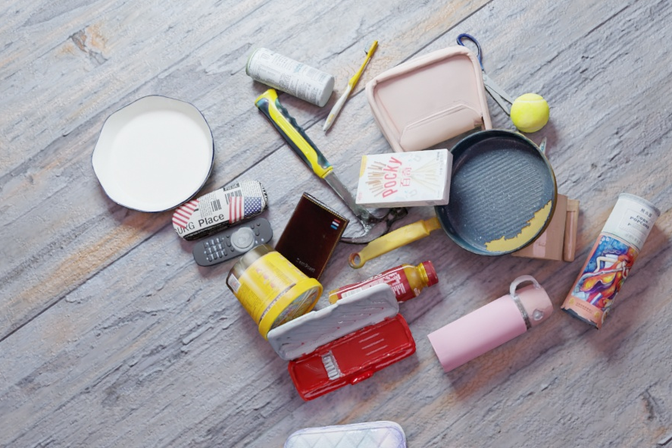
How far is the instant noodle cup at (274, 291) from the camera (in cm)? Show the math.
Opposite edges: (250, 250), (296, 318)
Physical size across the view: about 13.1 cm
Size in pixels = sqrt((296 - 250)^2 + (318 - 250)^2) = 82 px
Focal length: about 700 px
Distance from the camera = focal length * physical size / size in pixels = 700 * 13.1 / 82 = 111.8 cm
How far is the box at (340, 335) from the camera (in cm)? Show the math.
Opposite edges: (287, 369), (403, 316)
Physical size across the view: about 19.8 cm
Size in pixels = sqrt((403 - 287)^2 + (369 - 316)^2) = 128 px
Distance from the camera = focal length * physical size / size in pixels = 700 * 19.8 / 128 = 108.3 cm
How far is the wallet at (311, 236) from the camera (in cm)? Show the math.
Opposite edges: (327, 205), (295, 266)
Physical size across the view: about 11.3 cm
Size in pixels = sqrt((327 - 295)^2 + (266 - 205)^2) = 69 px
Distance from the camera = focal length * physical size / size in pixels = 700 * 11.3 / 69 = 114.6 cm
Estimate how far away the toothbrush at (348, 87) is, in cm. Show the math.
Opposite edges: (377, 41), (323, 131)
Physical size across the view: about 18.5 cm
Size in pixels = sqrt((377 - 323)^2 + (131 - 41)^2) = 105 px
Distance from the camera = focal length * physical size / size in pixels = 700 * 18.5 / 105 = 123.3 cm
